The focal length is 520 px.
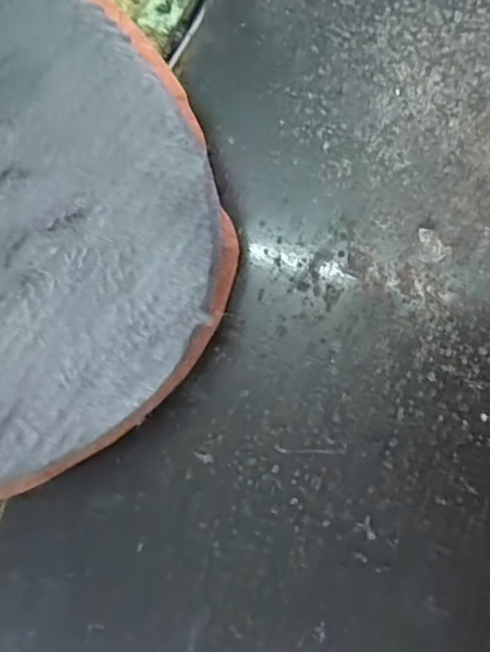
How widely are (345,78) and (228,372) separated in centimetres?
13.3

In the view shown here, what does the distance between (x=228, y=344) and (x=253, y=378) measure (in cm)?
1.6

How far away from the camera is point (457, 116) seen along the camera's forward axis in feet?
0.645

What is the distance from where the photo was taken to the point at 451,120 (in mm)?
197

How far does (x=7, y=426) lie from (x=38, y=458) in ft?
0.047

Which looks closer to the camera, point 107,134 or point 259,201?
point 107,134

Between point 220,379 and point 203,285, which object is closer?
point 203,285

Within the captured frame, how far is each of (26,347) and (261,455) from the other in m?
0.088

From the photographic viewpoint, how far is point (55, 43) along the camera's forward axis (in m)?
0.189

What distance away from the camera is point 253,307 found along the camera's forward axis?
0.205 m

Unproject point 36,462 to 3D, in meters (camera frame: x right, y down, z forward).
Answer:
(-0.062, 0.041, 0.179)

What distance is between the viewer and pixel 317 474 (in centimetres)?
19.3

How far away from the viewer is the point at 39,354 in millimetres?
184

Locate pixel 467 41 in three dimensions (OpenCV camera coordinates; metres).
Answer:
(0.095, -0.122, 0.199)

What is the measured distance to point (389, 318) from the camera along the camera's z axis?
0.194 m

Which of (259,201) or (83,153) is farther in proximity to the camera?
(259,201)

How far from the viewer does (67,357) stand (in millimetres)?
183

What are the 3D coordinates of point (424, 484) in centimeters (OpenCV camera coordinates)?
(6.6, 5.7, 18.5)

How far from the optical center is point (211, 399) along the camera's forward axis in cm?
20.4

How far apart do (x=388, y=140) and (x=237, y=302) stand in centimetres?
9.1

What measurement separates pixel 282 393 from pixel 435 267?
3.02 inches
